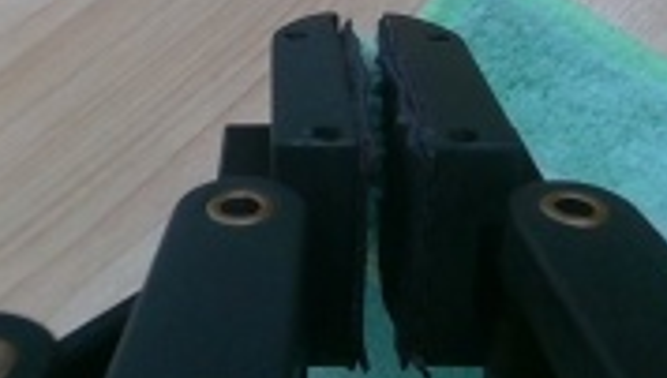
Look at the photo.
Estimate, in the real 3D scene, the distance from the spot at pixel (x=642, y=5) to the spot at pixel (x=185, y=155). (in millimeters)

111 mm.

camera to the spot at pixel (x=163, y=61) distance pls
(in millimeters)

184 mm.

Based on this photo, what's the distance between the spot at pixel (x=226, y=16) and the spot at pixel (x=1, y=125) in millimeters?

56 mm.

What is the distance between the camera and the spot at pixel (x=642, y=5) in millimeters?

189 mm.

how far away is the spot at pixel (x=185, y=155) from the camera in this shot
(in millimeters)

176 mm.

How far is the spot at pixel (x=159, y=233) from me, looking through this camera in millimeters?

169 mm.

Estimate the camera's range to the spot at pixel (x=1, y=125). (in millimeters)

179 mm.

